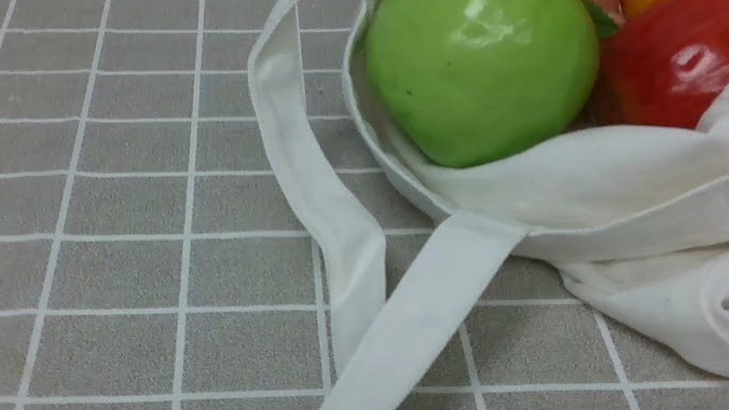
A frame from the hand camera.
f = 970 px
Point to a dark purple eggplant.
No dark purple eggplant in this image

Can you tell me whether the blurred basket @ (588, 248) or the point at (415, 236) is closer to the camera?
Not visible

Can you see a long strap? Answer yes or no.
Yes

